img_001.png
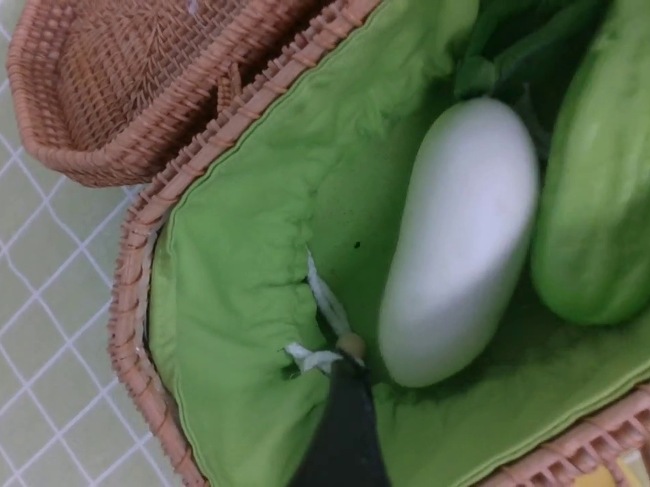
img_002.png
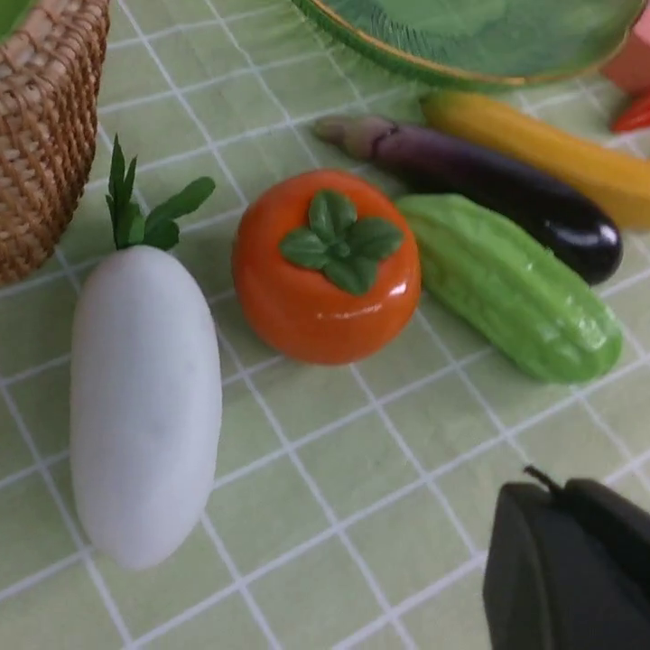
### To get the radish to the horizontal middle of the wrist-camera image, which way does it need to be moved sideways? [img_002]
right

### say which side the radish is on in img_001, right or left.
right

